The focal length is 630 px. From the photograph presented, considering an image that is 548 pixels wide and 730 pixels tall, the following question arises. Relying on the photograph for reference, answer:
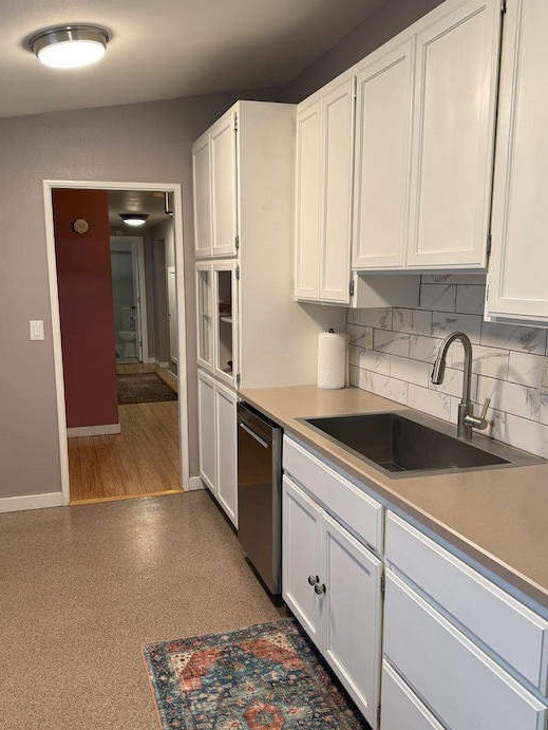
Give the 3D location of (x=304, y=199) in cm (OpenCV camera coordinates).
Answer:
(15, -80, 305)

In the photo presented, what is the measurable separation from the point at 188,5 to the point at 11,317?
7.21 ft

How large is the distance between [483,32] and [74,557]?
2997mm

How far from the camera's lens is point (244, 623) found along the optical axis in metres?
2.67

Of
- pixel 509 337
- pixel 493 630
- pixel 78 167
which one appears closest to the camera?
pixel 493 630

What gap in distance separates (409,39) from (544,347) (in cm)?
109

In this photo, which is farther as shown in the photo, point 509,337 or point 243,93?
point 243,93

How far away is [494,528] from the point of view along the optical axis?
1452mm

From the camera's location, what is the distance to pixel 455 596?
1.46 meters

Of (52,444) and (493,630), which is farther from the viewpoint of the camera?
(52,444)

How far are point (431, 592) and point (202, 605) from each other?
1.55 metres

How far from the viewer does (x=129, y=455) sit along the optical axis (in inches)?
205

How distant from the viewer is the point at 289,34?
3036 mm

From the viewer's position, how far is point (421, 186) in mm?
2063

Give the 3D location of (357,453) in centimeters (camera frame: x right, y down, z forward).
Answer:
(28, 30, 209)

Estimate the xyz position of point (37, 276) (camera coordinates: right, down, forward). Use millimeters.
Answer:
(-1456, -545, 3832)

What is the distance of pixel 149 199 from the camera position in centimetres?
676

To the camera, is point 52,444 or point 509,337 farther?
point 52,444

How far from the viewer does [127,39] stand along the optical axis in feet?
8.61

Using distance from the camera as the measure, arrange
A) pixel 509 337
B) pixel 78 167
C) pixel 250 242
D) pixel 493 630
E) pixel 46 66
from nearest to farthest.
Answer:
1. pixel 493 630
2. pixel 509 337
3. pixel 46 66
4. pixel 250 242
5. pixel 78 167

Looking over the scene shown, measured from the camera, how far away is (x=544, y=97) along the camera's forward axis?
156 cm

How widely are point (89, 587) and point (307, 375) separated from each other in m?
1.53

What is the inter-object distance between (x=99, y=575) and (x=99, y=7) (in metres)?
2.51
